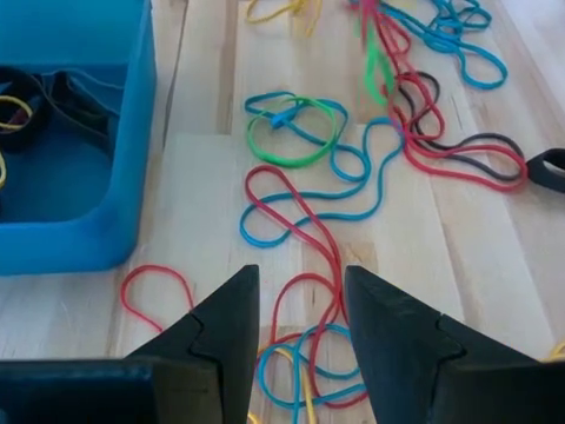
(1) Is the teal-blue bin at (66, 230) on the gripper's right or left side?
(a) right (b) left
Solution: (b)
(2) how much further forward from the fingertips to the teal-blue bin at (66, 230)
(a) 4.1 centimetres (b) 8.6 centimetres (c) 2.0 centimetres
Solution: (a)
